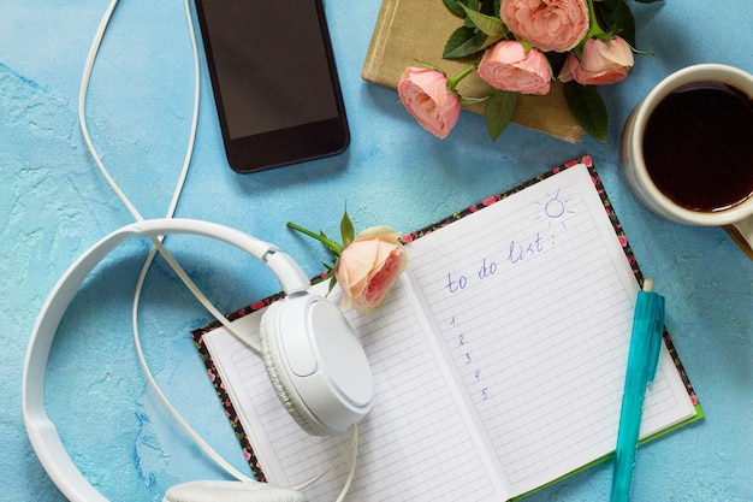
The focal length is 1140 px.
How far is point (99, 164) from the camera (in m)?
0.62
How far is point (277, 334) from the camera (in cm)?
54.4
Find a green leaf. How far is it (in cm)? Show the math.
Location: (587, 108)
Opposite edges: (573, 81), (605, 141)
Size in the image = √((605 - 573)² + (141 - 81)²) = 68 px
Physical size ≈ 3.6 cm
Distance from the camera = focal length · physical size / size in the image = 1140 · 3.6 / 68 = 60.4 cm
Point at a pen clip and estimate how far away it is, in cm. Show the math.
Location: (654, 331)
Opposite edges: (652, 381), (656, 293)
Size in the image = √((656 - 652)² + (381 - 293)²) = 88 px
Physical size ≈ 4.6 cm
Distance from the camera = focal length · physical size / size in the image = 1140 · 4.6 / 88 = 59.6 cm
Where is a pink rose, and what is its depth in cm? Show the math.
Location: (369, 269)
Opposite edges: (345, 309), (389, 229)
Size in the image = √((389 - 345)² + (309 - 229)²) = 91 px
Physical size ≈ 4.6 cm
Distance from the camera = focal length · physical size / size in the image = 1140 · 4.6 / 91 = 57.6 cm
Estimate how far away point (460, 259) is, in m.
0.61
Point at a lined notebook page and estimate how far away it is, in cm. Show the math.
Location: (541, 328)
Opposite edges: (503, 200), (580, 465)
Size in the image = √((580 - 503)² + (465 - 200)²) = 276 px
Physical size ≈ 14.8 cm
Distance from the camera = focal length · physical size / size in the image = 1140 · 14.8 / 276 = 61.1 cm
